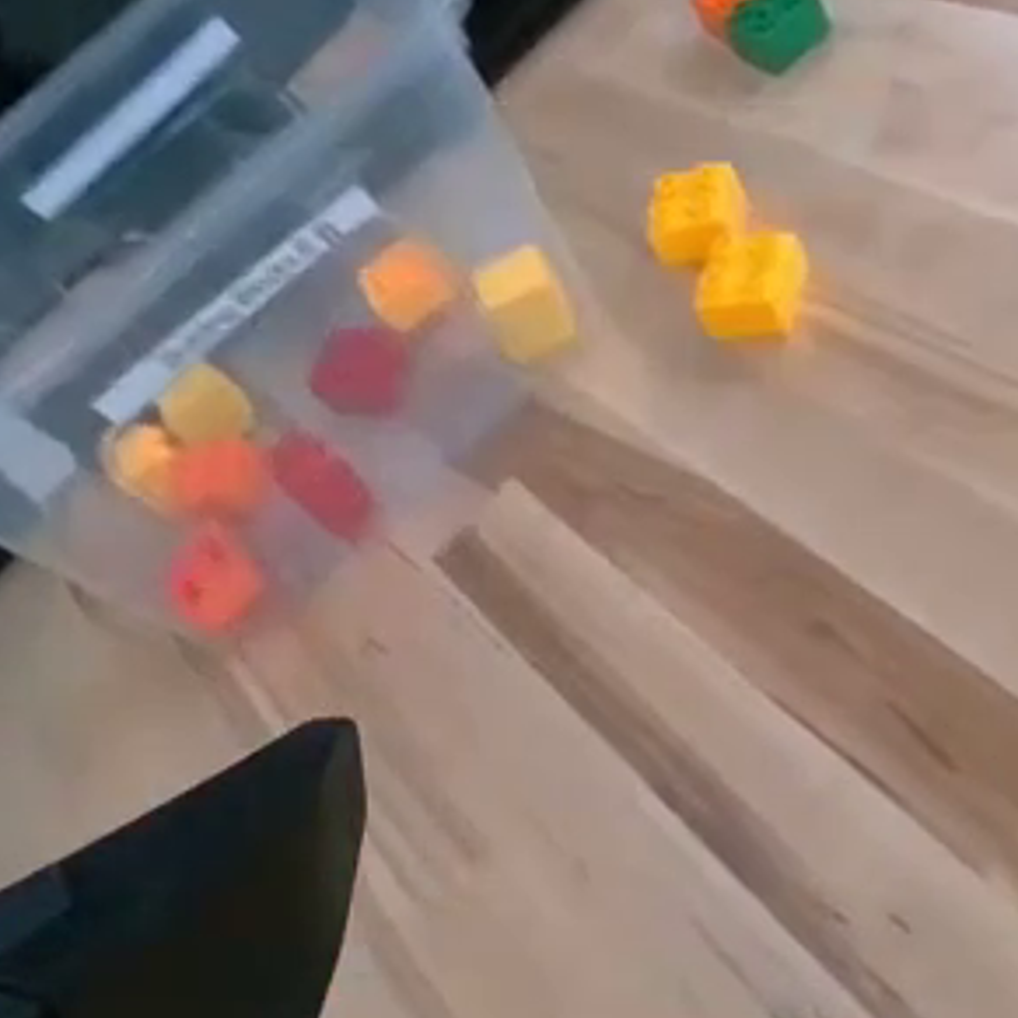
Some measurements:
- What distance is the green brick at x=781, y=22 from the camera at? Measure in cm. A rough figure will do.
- 48 centimeters
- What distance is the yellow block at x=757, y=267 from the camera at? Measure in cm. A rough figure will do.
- 41 centimeters
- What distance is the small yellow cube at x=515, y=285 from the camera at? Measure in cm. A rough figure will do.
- 41 centimeters
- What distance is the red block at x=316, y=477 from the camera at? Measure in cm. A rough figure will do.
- 42 centimeters
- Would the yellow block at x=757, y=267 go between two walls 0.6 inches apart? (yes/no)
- No
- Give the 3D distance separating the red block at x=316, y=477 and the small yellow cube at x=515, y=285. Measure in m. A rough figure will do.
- 0.10 meters
